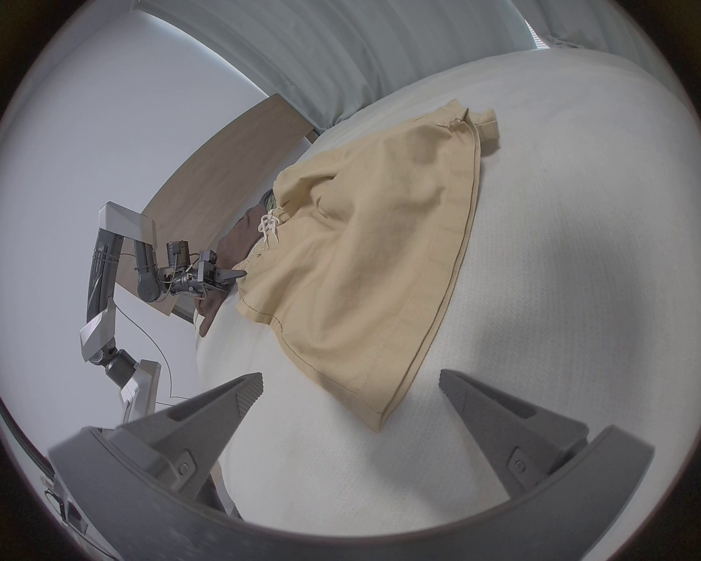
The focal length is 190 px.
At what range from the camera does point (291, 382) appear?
0.488 ft

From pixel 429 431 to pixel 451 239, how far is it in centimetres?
11.6

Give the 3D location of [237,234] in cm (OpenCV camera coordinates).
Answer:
(-33.7, -14.0, 51.4)

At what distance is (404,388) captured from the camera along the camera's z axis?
93mm

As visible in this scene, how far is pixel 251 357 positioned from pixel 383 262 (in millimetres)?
200

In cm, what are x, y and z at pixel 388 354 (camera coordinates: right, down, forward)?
(2.4, 4.5, 10.9)

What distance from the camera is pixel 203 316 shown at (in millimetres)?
520

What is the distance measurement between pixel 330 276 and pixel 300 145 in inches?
55.09

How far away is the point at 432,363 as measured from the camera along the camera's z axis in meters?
0.091

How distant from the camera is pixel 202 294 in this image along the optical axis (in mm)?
374

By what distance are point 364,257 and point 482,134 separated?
148 millimetres

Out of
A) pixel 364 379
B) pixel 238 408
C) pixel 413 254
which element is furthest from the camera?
pixel 413 254

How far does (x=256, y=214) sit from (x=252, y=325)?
1.410 ft

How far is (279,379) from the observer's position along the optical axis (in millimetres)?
159

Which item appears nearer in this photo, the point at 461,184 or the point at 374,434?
the point at 374,434

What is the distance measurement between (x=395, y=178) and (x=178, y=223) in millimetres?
1062

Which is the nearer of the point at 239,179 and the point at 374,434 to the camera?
the point at 374,434

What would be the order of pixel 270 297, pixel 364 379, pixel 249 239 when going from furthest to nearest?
pixel 249 239
pixel 270 297
pixel 364 379

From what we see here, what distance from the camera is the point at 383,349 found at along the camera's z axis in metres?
0.113

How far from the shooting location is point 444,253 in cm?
11.8

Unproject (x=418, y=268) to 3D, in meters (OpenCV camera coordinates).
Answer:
(0.049, -0.009, 0.127)

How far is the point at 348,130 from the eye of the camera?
2.047 ft

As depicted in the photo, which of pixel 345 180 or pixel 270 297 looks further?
pixel 270 297
